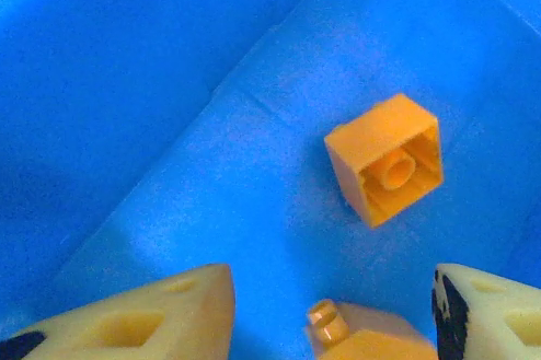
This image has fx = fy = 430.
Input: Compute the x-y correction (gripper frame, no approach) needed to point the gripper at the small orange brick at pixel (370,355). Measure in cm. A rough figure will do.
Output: Move the gripper 1 cm to the right and 5 cm down.
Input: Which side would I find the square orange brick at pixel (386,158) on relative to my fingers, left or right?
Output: The square orange brick at pixel (386,158)? right.
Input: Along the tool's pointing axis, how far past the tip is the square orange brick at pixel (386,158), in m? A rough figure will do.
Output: 0.05 m more.
